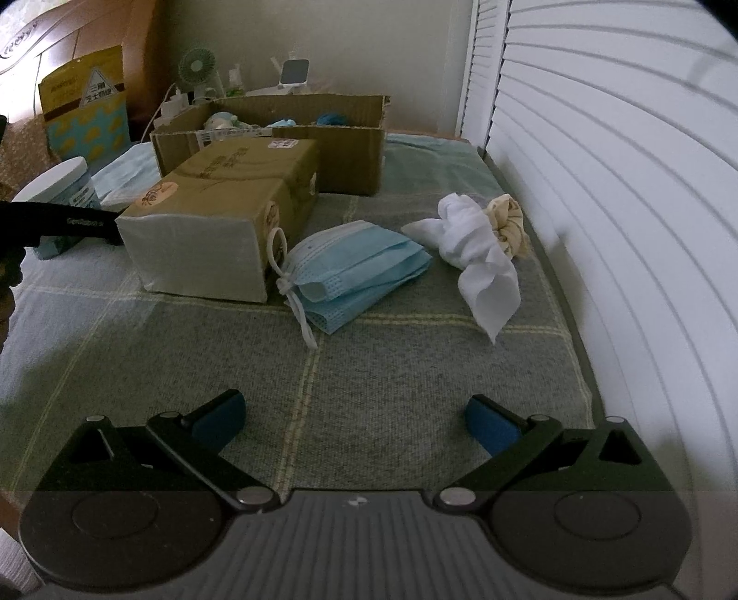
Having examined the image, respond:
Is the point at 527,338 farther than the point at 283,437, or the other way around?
the point at 527,338

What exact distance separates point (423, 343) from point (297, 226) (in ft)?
0.390

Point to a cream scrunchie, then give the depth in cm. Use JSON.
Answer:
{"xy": [508, 222], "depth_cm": 21.1}

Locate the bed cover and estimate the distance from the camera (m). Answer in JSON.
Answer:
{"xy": [369, 416], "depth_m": 0.148}

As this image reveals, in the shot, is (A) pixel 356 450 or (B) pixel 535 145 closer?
(A) pixel 356 450

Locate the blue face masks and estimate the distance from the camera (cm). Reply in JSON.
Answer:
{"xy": [355, 273], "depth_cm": 17.4}

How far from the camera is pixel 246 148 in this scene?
0.723ft

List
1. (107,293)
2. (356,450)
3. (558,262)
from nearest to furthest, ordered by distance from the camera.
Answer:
(356,450)
(107,293)
(558,262)

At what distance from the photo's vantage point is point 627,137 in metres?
0.135

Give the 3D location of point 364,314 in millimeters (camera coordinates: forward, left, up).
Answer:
(190, -4, 1)

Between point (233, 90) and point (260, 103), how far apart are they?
484 millimetres

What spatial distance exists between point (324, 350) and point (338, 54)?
93.9 centimetres

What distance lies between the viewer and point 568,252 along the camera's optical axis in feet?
0.720

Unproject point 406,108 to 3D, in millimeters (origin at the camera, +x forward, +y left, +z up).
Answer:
(852, -142, 596)

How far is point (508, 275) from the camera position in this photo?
0.586ft

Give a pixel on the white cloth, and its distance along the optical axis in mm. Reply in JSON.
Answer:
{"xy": [480, 259], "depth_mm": 180}

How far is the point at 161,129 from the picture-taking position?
0.864ft

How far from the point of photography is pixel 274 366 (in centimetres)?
16.5

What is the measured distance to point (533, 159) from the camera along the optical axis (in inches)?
11.10

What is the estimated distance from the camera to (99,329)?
0.179 metres

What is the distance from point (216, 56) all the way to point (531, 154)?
969mm
